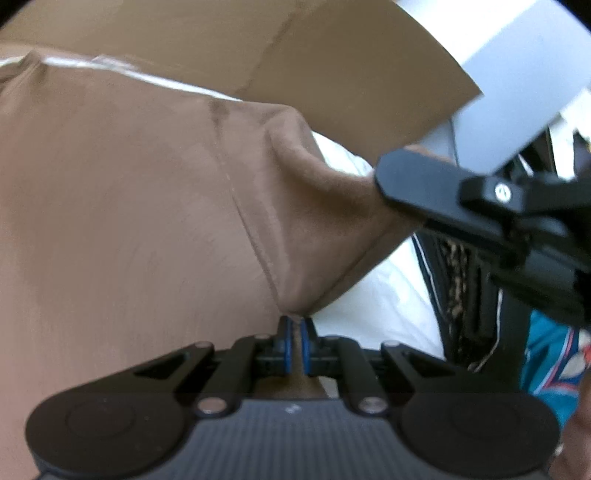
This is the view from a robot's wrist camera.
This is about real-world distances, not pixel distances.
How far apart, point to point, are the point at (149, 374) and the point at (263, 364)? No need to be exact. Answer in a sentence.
Going straight from the point at (149, 374) to the point at (263, 364) covers 0.04 m.

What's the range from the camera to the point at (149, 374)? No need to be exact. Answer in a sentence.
The distance between the lens and the point at (149, 374) is 0.07 m.

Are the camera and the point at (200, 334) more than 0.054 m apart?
Yes

